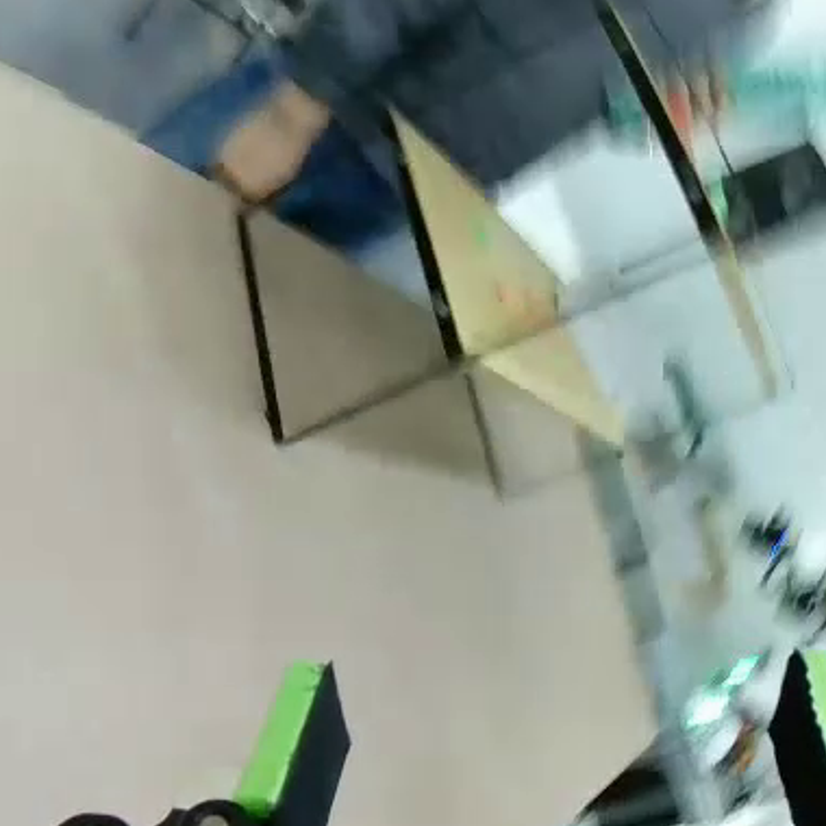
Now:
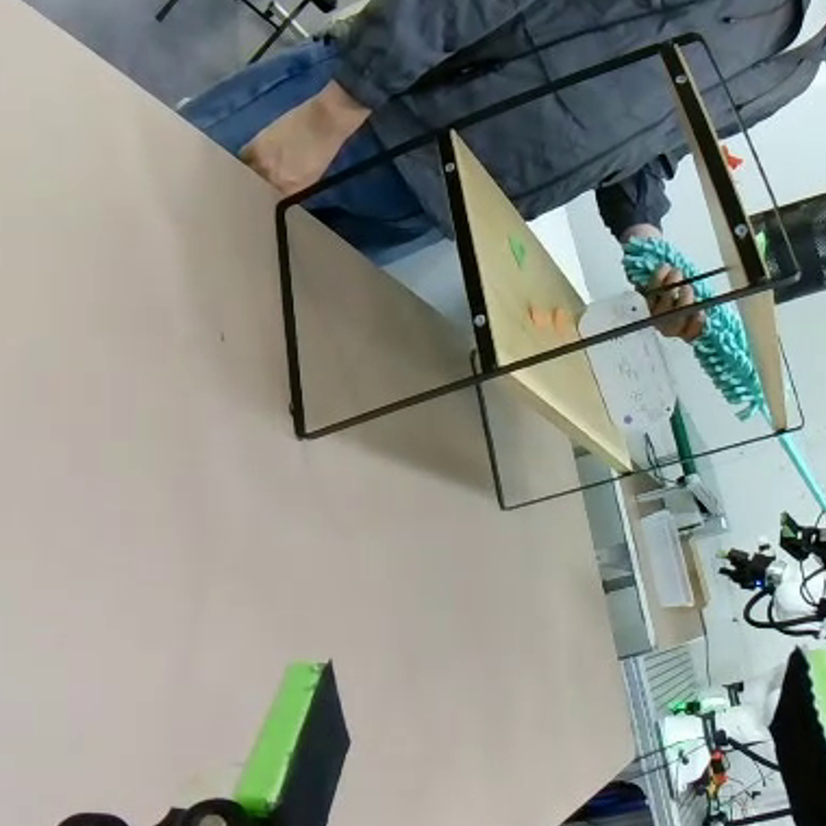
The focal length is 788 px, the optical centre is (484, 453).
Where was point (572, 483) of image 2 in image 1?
[575, 463]
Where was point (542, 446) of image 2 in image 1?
[539, 427]
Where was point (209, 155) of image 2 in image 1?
[167, 176]
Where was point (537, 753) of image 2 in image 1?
[551, 738]
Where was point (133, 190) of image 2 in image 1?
[91, 215]
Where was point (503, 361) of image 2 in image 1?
[470, 350]
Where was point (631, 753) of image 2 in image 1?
[646, 739]
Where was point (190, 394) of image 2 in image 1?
[161, 411]
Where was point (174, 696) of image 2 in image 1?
[164, 709]
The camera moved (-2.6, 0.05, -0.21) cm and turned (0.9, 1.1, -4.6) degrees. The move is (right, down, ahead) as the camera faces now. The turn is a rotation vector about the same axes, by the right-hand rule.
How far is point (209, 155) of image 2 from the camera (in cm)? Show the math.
In image 1: (167, 176)
Lens distortion: too large to triangulate
Estimated depth ≈ 54.1 cm
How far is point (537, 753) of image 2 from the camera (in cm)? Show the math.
In image 1: (551, 738)
Lens distortion: too large to triangulate
Estimated depth ≈ 80.6 cm
